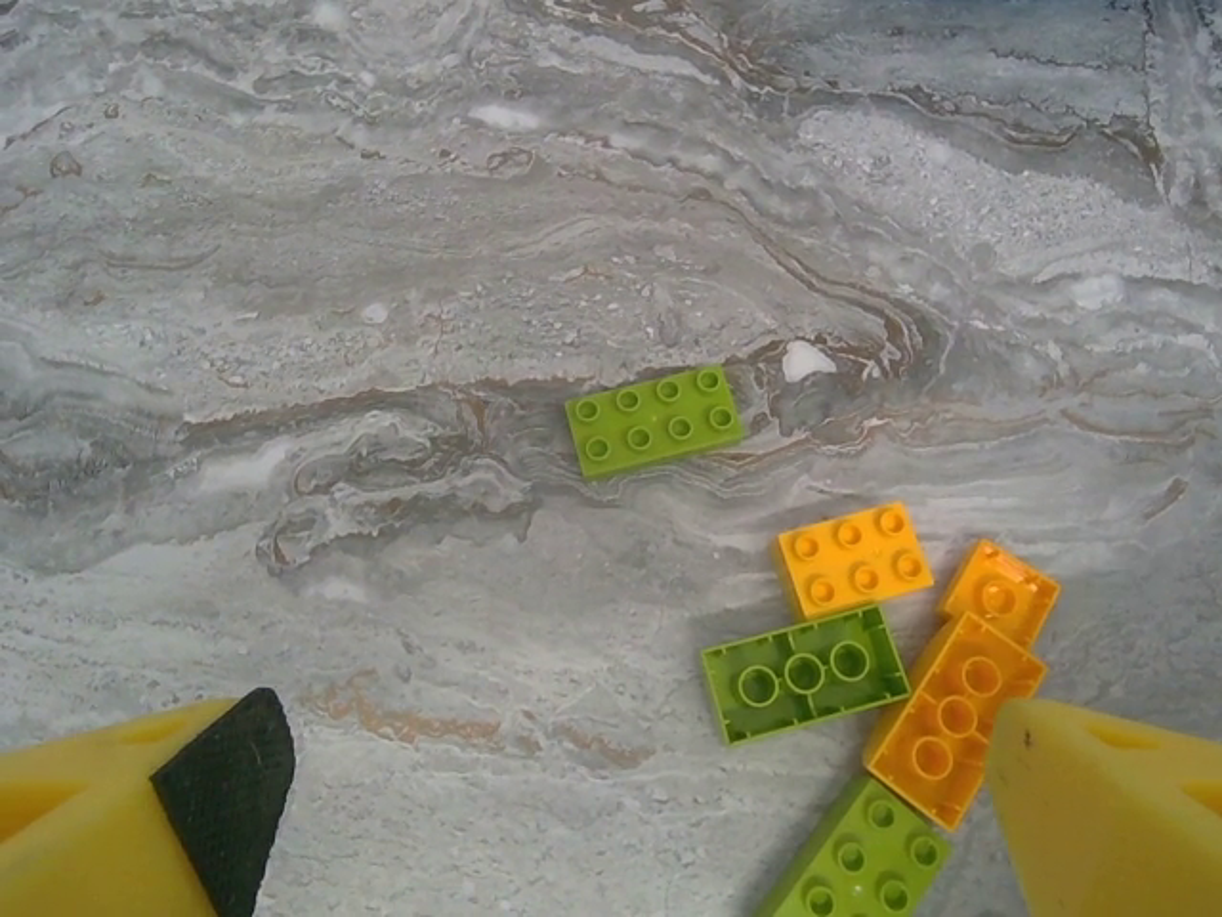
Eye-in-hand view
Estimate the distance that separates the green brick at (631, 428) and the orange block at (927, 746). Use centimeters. About 14.9 centimeters apart.
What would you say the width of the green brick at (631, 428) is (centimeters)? Approximately 3.1 centimeters.
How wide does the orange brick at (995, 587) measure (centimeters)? About 3.4 centimeters.
